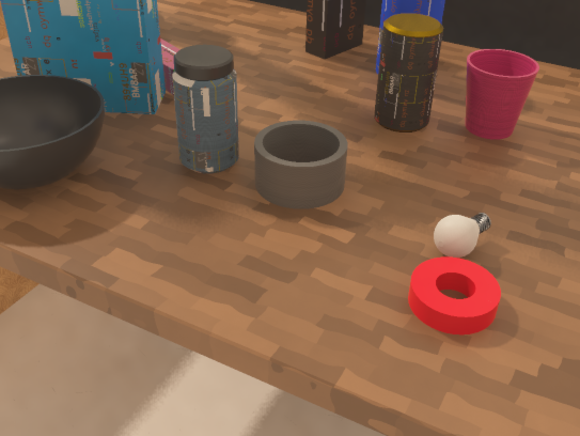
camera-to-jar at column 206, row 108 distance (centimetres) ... 64.4
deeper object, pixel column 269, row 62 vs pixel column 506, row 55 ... pixel column 269, row 62
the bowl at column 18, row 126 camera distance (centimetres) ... 72.4
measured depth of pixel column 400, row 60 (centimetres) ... 72.2
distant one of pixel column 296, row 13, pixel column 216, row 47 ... pixel column 296, row 13
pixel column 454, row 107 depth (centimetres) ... 83.1
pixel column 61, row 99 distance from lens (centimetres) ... 72.5
